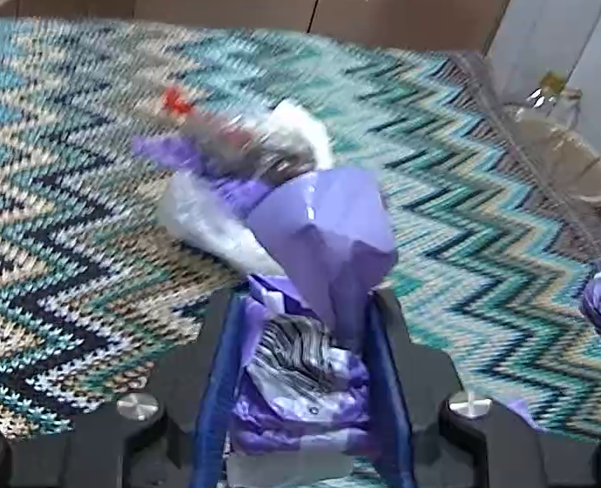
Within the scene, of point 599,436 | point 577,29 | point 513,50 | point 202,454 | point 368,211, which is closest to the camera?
point 202,454

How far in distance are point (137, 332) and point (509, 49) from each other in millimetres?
1166

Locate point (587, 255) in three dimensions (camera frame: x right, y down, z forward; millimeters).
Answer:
(217, 15, 366)

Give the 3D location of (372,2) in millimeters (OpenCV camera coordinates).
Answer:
(172, -571, 1171)

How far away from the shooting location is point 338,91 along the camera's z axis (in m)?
0.442

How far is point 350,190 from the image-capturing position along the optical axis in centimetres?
10.9

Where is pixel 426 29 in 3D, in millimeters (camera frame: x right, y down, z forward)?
(312, -521, 1211)

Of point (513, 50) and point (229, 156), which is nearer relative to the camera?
point (229, 156)

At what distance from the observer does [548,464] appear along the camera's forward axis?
0.072 meters

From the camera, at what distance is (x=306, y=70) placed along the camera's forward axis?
45.1cm

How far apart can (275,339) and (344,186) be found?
4.0 cm

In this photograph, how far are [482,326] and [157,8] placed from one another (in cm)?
120.2

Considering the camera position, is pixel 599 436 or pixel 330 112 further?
pixel 330 112

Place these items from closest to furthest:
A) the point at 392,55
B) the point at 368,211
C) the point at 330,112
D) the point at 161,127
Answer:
the point at 368,211, the point at 161,127, the point at 330,112, the point at 392,55

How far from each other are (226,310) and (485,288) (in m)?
0.249

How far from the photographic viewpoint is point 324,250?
0.103 meters

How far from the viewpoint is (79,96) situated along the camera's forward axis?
1.147 ft

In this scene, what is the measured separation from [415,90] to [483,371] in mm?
297

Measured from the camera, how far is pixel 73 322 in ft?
0.771

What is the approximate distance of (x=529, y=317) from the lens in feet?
1.027

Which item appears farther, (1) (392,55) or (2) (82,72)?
(1) (392,55)

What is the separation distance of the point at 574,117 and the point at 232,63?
90.9 cm

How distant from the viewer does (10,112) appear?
31.7 cm
